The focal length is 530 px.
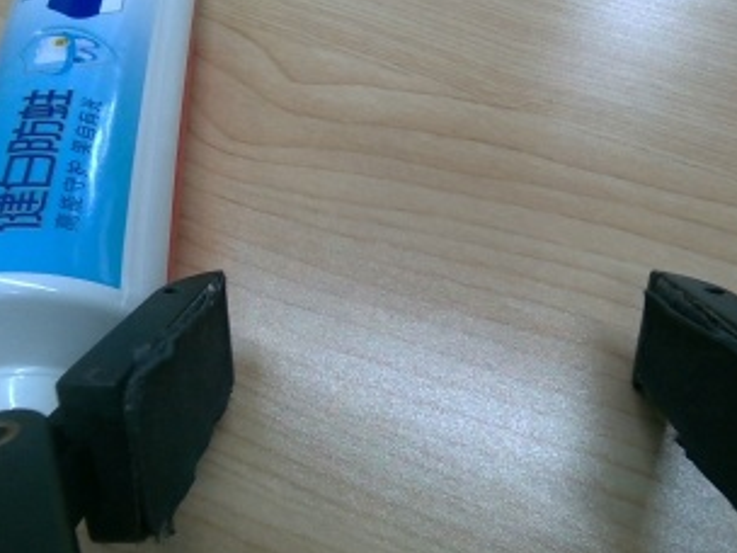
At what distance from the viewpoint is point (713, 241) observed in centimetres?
11.7

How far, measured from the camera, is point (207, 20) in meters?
0.159

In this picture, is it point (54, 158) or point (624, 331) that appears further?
point (624, 331)

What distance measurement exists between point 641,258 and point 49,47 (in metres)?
0.131

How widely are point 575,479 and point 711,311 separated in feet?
0.136

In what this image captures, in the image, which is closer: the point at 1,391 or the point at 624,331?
the point at 1,391

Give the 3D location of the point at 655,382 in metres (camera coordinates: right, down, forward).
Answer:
(0.047, 0.017, 0.084)

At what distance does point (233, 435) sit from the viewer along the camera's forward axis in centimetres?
10.2

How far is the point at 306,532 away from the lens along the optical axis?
9.4cm

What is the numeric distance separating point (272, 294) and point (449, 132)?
0.062m

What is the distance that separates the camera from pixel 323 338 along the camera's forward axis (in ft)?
0.363

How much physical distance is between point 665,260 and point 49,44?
0.136m

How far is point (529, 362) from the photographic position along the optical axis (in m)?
0.106

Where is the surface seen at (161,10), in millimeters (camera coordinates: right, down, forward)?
(-49, -63, 126)

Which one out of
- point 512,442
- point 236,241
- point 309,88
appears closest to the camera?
point 512,442

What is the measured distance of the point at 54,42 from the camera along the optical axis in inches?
4.14

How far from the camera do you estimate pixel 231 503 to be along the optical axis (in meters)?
0.097

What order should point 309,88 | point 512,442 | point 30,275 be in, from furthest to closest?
point 309,88 → point 512,442 → point 30,275

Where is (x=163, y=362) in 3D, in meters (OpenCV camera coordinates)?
(-0.025, 0.010, 0.064)

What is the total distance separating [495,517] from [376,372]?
0.113 ft

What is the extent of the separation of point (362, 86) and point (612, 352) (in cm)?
9.3

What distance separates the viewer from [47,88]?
97 millimetres

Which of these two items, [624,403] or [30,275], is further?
[624,403]
